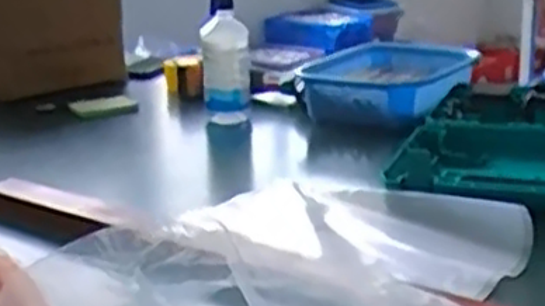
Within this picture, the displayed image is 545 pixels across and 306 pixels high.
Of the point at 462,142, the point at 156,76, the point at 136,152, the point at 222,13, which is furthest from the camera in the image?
the point at 156,76

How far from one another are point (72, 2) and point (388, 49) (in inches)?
19.50

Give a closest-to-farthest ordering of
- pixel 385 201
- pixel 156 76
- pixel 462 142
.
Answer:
1. pixel 385 201
2. pixel 462 142
3. pixel 156 76

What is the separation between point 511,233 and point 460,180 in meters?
0.116

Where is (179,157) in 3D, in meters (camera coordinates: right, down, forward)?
(-0.143, 0.008, 1.349)

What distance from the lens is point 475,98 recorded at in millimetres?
1188

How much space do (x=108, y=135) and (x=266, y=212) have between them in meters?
0.421

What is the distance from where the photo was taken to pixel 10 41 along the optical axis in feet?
4.411

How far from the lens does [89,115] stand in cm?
130.5

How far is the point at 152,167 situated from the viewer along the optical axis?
4.394 feet

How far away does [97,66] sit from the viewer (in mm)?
1466

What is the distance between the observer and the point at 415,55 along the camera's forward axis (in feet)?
4.567

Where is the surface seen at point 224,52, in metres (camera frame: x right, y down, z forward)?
(-0.066, -0.137, 1.203)

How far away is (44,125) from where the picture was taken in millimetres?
1310

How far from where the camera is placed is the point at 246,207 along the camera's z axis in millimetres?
969

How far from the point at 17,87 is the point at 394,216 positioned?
0.789m

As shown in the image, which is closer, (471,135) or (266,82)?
(471,135)

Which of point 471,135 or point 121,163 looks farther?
point 121,163

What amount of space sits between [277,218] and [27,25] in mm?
583

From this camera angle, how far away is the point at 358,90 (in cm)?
123.8

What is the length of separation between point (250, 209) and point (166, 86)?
0.520 metres

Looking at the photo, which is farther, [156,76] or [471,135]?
[156,76]

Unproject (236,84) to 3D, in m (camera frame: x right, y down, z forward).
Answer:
(-0.050, -0.094, 1.225)
